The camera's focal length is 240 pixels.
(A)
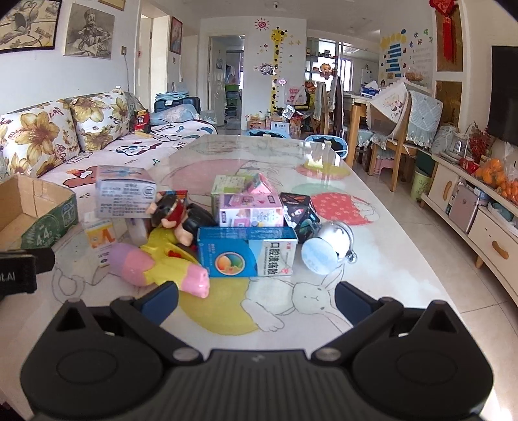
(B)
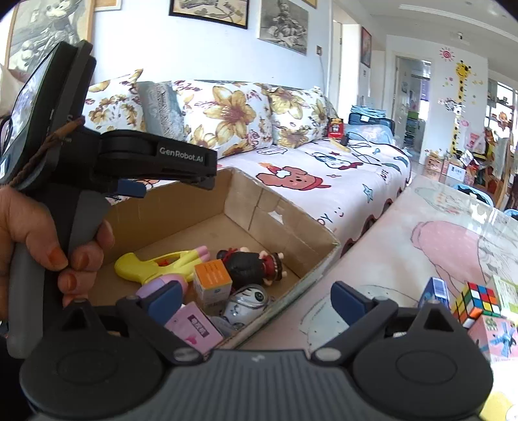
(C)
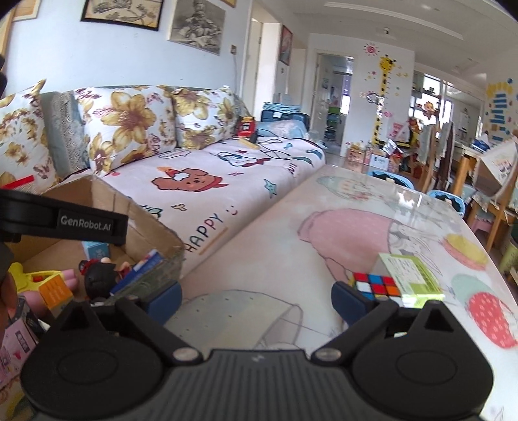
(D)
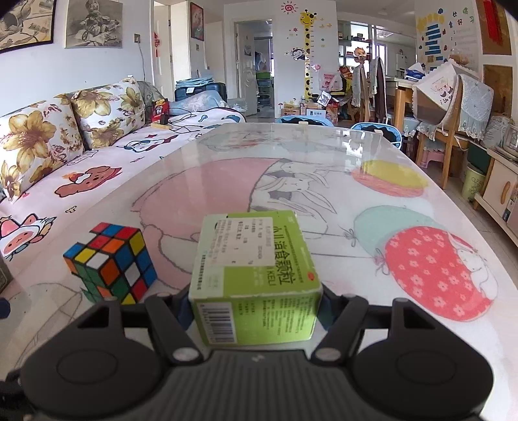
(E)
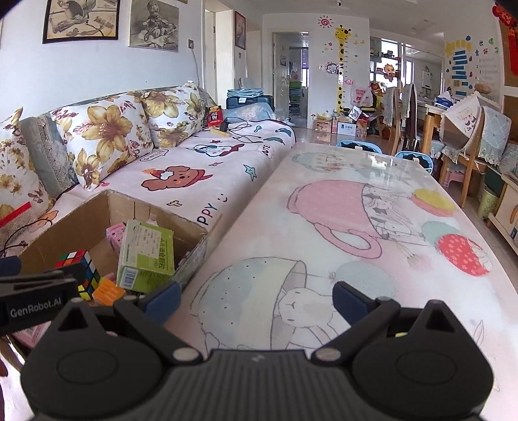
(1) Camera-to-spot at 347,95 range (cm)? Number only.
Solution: 351.8
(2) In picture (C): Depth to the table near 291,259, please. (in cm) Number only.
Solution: 33.8
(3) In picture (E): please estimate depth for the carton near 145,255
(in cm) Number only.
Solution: 26.9
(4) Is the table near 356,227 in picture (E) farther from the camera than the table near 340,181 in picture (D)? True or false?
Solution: True
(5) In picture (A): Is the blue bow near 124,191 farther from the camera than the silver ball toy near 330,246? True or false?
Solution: False
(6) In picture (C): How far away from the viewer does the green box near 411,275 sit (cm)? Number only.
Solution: 23.7
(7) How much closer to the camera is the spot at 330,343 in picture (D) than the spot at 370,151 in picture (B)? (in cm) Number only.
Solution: 139.9
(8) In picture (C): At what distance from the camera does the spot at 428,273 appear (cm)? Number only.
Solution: 24.1
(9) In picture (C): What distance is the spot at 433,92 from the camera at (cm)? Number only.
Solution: 326.3
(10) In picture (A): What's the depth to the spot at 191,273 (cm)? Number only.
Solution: 23.1
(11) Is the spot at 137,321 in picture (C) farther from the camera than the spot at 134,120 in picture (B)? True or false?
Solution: False
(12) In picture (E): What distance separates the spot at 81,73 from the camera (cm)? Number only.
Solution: 79.7
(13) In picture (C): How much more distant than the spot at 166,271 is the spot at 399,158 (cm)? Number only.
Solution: 318.8
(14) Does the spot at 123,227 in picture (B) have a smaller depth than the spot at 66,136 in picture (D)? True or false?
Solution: True
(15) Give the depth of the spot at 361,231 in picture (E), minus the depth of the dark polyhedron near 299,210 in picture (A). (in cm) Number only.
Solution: 11.9
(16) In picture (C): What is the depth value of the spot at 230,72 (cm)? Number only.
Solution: 177.0
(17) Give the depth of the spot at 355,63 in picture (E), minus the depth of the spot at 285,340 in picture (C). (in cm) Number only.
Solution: 298.5
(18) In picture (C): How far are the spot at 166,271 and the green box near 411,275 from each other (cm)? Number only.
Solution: 27.5
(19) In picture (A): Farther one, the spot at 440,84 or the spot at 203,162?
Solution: spot at 440,84
